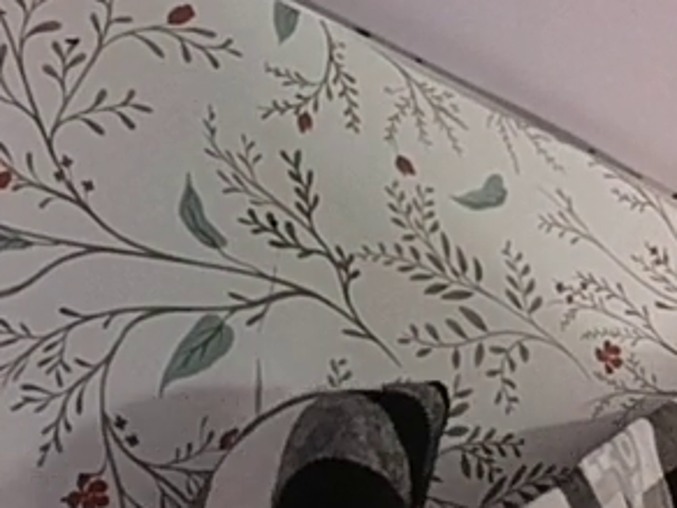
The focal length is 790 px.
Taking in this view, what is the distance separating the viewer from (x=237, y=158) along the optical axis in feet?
0.915

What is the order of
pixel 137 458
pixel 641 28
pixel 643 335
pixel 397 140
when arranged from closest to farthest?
pixel 137 458
pixel 641 28
pixel 397 140
pixel 643 335

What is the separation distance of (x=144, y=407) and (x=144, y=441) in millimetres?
11

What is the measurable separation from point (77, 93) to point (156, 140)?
3.2 cm

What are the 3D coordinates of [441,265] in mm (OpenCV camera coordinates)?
(40, 5, 305)

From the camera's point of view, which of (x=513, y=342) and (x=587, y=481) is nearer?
(x=587, y=481)

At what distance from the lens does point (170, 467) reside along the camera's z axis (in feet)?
0.813

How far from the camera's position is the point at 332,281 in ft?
0.934

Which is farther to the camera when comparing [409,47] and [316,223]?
[409,47]

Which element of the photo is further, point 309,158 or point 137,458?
point 309,158

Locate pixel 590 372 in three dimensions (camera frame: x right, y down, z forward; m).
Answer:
(0.107, 0.052, 0.324)

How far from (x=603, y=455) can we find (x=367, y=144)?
6.01 inches

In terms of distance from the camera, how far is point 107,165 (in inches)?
10.19

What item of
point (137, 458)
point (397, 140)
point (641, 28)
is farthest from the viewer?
point (397, 140)

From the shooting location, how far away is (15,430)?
230 mm

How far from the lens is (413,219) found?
304 mm

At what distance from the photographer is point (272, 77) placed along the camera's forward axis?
0.291 m

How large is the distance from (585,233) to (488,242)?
0.054 meters

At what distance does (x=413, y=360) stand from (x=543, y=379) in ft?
0.202

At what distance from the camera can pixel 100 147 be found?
0.849 feet

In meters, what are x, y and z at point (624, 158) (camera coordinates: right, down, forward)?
(0.139, -0.045, 0.365)

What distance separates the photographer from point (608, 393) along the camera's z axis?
32.7cm

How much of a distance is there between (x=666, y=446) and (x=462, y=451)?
9.3 centimetres
